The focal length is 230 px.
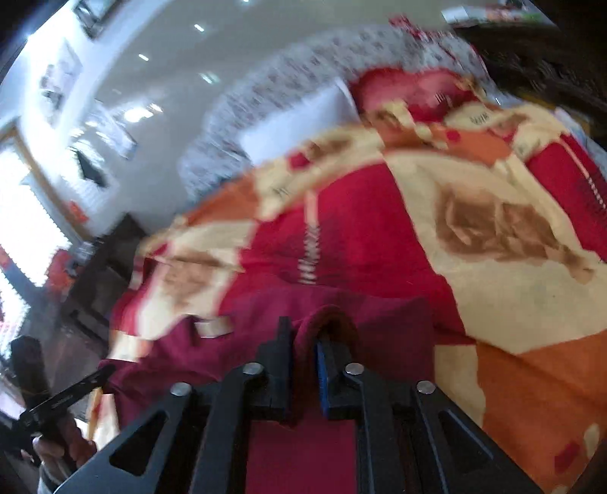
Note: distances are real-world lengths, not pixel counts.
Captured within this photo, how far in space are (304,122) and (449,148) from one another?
43.9cm

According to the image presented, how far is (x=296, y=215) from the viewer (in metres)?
0.360

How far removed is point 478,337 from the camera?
0.119 m

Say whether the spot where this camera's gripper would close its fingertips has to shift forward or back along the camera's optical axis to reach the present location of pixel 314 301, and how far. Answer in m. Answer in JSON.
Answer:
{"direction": "forward", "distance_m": 0.050}

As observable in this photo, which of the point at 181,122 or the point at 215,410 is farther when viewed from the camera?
the point at 181,122

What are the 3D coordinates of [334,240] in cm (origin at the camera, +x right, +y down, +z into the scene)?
(4.1, -2.5, 26.6)

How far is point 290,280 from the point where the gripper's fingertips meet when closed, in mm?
124

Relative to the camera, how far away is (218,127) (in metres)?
0.758

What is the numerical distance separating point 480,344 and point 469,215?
160mm

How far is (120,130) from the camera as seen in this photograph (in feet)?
3.249

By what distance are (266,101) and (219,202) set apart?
0.465 metres

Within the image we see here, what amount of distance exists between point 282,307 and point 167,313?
236 mm

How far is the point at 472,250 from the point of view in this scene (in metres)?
0.183

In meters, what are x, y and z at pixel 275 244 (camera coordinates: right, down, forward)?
(-0.035, -0.026, 0.339)

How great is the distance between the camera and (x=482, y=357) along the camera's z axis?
0.368 feet

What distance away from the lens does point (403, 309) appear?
0.128 meters

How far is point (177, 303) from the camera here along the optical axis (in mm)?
326

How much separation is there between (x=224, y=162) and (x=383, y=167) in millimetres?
714

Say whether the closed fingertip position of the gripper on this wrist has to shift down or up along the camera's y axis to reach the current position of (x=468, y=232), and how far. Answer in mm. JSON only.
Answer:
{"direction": "up", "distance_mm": 68}

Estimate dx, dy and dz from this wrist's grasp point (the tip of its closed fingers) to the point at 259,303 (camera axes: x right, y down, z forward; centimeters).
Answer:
(-3.8, 0.2, 8.6)

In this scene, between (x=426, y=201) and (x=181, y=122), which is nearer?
(x=426, y=201)

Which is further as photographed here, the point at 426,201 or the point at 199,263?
the point at 199,263

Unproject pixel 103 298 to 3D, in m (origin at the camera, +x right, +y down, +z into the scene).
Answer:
(-1.434, 0.267, 1.247)

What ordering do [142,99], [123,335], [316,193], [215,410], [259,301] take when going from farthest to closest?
[142,99] → [123,335] → [316,193] → [259,301] → [215,410]

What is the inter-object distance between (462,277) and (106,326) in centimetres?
185.5

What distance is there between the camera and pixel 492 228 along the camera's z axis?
0.626ft

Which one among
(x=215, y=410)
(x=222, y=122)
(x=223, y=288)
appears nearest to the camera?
(x=215, y=410)
